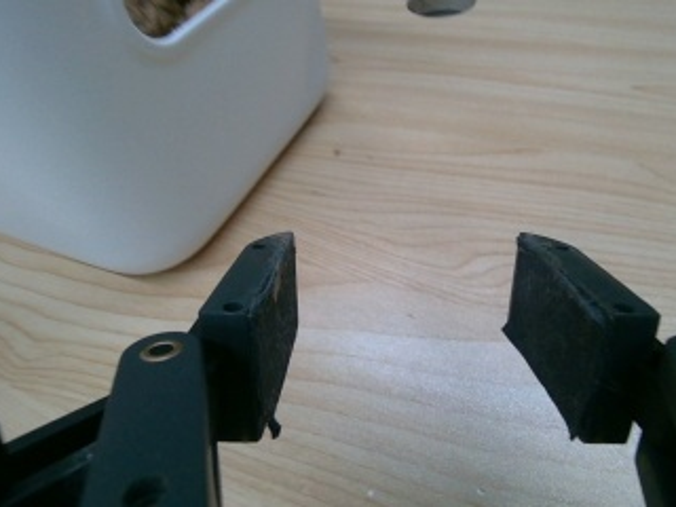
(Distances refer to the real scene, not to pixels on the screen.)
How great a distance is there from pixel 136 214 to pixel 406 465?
0.417ft

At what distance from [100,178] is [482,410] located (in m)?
0.146

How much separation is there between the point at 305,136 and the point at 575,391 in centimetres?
20.5

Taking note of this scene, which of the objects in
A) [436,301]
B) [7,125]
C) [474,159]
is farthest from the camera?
[474,159]

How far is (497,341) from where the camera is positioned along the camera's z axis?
0.527ft

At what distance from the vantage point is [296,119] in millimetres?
232

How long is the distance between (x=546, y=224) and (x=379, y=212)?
0.072 m

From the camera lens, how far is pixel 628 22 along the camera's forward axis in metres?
0.274

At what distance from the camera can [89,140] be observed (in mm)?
145

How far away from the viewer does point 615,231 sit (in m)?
0.180

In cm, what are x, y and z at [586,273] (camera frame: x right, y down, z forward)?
(4.5, 0.4, 8.0)

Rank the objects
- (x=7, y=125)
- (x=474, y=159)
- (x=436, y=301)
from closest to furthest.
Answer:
(x=7, y=125) < (x=436, y=301) < (x=474, y=159)

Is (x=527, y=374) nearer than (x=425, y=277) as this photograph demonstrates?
Yes

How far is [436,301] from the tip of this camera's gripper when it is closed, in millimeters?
68

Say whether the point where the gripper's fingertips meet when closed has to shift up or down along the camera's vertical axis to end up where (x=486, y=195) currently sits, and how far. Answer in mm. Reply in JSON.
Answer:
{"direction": "up", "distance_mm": 33}

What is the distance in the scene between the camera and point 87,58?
0.431 ft

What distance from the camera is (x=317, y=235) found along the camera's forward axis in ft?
0.676

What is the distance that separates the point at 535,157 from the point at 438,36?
5.11 inches

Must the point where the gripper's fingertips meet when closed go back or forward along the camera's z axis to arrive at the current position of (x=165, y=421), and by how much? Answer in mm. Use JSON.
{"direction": "back", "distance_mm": 56}

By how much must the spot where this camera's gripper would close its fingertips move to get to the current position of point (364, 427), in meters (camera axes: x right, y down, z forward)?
(-0.007, 0.051, 0.038)

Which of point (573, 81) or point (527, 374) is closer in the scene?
point (527, 374)

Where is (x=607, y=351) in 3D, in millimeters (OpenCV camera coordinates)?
(42, 15, 69)

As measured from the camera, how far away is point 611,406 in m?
0.072

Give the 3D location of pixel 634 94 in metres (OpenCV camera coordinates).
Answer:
(0.156, -0.084, 0.231)

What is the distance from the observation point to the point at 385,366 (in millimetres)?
162

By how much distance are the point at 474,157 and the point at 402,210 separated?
48 mm

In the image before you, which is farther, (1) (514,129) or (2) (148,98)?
(1) (514,129)
